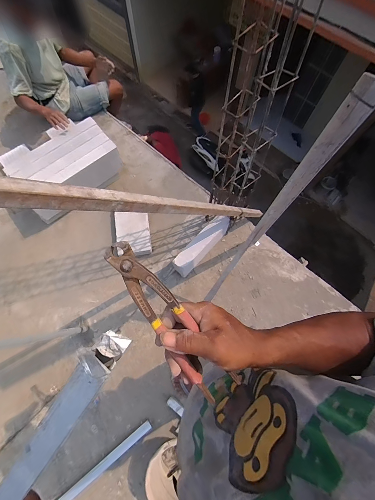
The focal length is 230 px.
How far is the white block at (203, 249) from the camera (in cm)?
131.7
